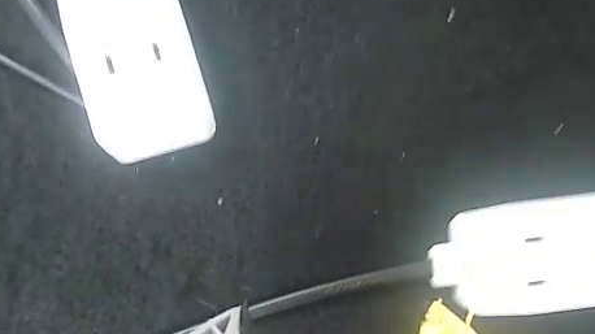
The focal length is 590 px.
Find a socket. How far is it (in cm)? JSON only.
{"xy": [551, 252], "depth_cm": 16.2}
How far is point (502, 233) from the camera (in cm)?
16.2
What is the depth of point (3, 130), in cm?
16.7
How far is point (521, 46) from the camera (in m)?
0.181
